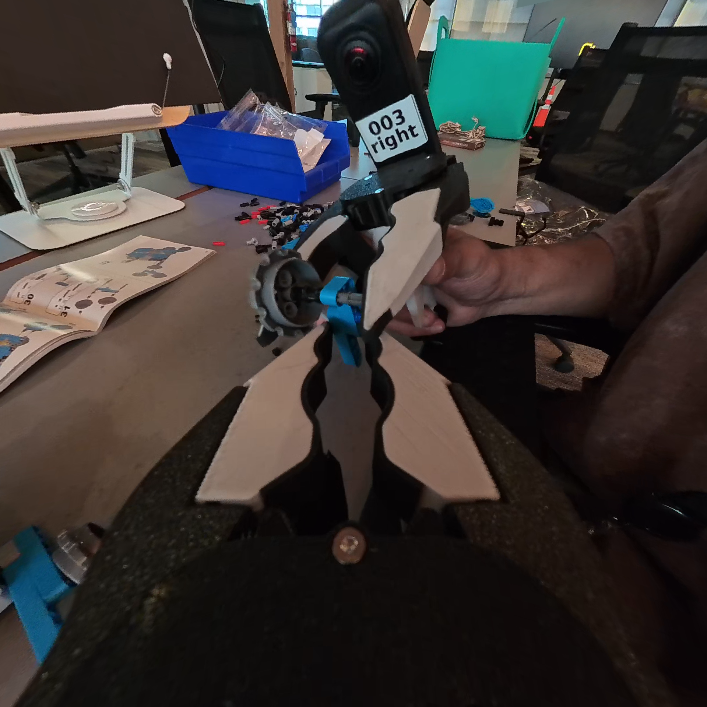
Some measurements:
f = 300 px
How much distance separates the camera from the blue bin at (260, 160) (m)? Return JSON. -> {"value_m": 0.522}
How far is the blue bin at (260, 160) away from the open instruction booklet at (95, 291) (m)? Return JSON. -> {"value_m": 0.361}
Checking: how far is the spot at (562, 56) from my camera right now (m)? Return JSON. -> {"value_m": 3.702}
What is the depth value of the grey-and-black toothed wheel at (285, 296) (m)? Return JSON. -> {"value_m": 0.129}
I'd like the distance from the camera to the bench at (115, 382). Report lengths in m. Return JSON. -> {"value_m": 0.249}
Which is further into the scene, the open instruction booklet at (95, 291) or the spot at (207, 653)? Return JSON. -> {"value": "open instruction booklet at (95, 291)"}
